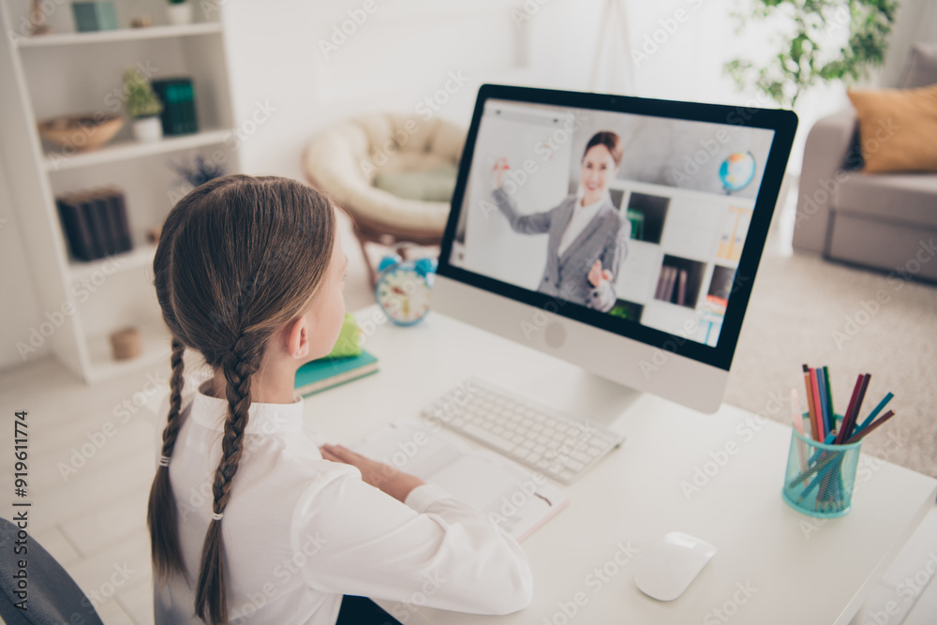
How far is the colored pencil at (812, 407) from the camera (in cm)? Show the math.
Opposite edges: (807, 364), (817, 441)
True size across the line of sight ≈ 9.5 cm
Size in pixels = sqrt((817 - 807)^2 + (441 - 364)^2) = 78 px
Focal length ≈ 700 px
Distance from the camera = focal length * true size / size in pixels = 700 * 9.5 / 78 = 85.3 cm
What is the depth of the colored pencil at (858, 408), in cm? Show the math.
Opposite edges: (867, 373), (846, 443)
True size across the line of sight ≈ 8.7 cm
Size in pixels = sqrt((867 - 846)^2 + (443 - 373)^2) = 73 px
Distance from the camera = focal length * true size / size in pixels = 700 * 8.7 / 73 = 83.4 cm
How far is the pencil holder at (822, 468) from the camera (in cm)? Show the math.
Opposite edges: (825, 443), (813, 516)
True size across the line of sight ≈ 9.4 cm
Size in pixels = sqrt((825 - 813)^2 + (516 - 443)^2) = 74 px
Distance from the camera = focal length * true size / size in pixels = 700 * 9.4 / 74 = 88.9 cm
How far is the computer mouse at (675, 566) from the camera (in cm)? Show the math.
Opposite edges: (696, 537), (648, 596)
True size across the line of sight ≈ 8.8 cm
Size in pixels = sqrt((696 - 648)^2 + (596 - 537)^2) = 76 px
Distance from the camera = focal length * true size / size in pixels = 700 * 8.8 / 76 = 81.1 cm
